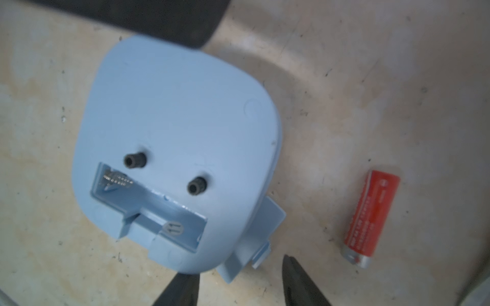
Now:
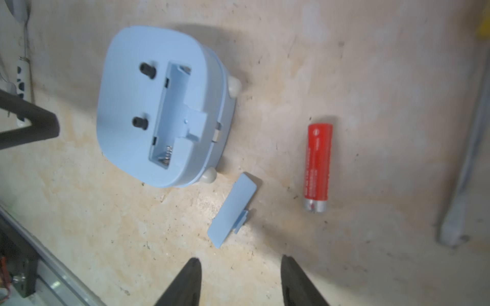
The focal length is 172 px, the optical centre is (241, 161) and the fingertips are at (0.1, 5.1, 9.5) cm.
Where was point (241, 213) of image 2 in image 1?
[265, 244]
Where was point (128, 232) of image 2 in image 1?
[91, 236]
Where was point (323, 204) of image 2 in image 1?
[368, 260]
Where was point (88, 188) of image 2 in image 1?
[27, 162]
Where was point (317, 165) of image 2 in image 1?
[374, 219]
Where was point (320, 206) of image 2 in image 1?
[364, 261]
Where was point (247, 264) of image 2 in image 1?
[256, 300]
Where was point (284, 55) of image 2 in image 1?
[359, 78]
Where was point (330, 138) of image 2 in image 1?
[394, 192]
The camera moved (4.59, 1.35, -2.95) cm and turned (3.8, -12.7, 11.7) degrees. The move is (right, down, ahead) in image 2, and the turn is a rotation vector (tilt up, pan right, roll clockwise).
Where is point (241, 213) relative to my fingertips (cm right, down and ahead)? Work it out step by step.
In image 1: (265, 244)
Lens distortion: small
Without the rotation = (265, 244) rotated by (-3.8, 12.7, -11.7) degrees = (327, 254)
Shift in x = 327 - 241 = 86 px
Pixels from centre = 327 - 241 = 86 px
Depth = (focal length * move right - pixels from centre * move ahead) / shift = (172 * 4.59 - 86 * (-2.95)) / 86 = (789.48 - (-253.7)) / 86 = 1043.18 / 86 = 12.1 cm
Right of the camera ~ 0.0 cm
Down from the camera ~ 3.4 cm
From the fingertips = (right, down, depth) - fingertips = (0.0, 3.4, 12.1) - (0.1, 5.1, 9.5) = (-0.1, -1.7, 2.6) cm
Would the fingertips close on that exact spot? no
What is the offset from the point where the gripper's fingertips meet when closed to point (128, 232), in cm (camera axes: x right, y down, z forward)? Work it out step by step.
In image 1: (91, 236)
Lens distortion: small
Without the rotation = (91, 236) rotated by (-3.8, 12.7, -11.7) degrees = (161, 261)
Shift in x = 161 - 128 = 33 px
Pixels from centre = 161 - 241 = -80 px
Depth = (focal length * move right - pixels from centre * move ahead) / shift = (172 * 4.59 - (-80) * (-2.95)) / 33 = (789.48 - 236) / 33 = 553.48 / 33 = 16.8 cm
Right of the camera ~ -11.1 cm
Down from the camera ~ 6.5 cm
From the fingertips = (right, down, depth) - fingertips = (-11.1, 6.5, 16.8) - (0.1, 5.1, 9.5) = (-11.2, 1.4, 7.3) cm
Would the fingertips close on that exact spot? no
